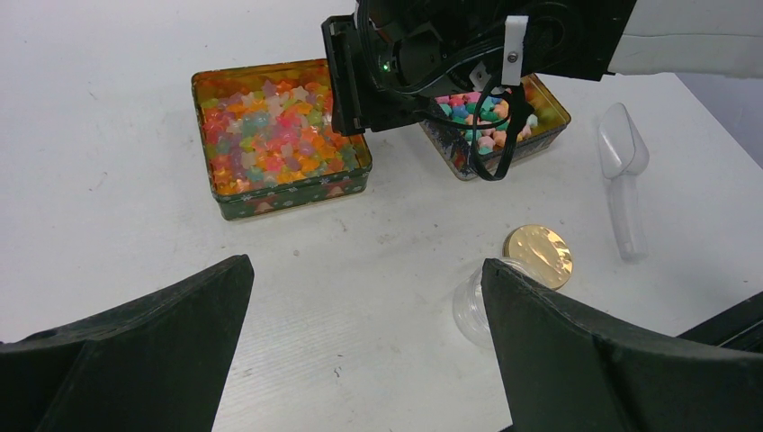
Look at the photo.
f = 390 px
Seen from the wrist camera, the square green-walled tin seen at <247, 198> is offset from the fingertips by 13.1 centimetres left.
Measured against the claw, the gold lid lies right.
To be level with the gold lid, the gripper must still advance 19.1 centimetres.
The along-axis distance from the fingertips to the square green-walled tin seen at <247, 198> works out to 18.6 centimetres.
